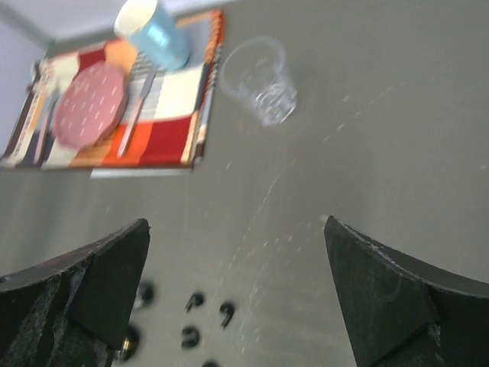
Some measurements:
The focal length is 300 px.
(1) How far forward, along the gripper's axis, is the placemat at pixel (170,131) from the tips of the jaws?
Solution: 0.311 meters
(2) If I wanted my jaws lined up with the placemat, how far would I slide sideways?
Solution: left: 0.119 meters
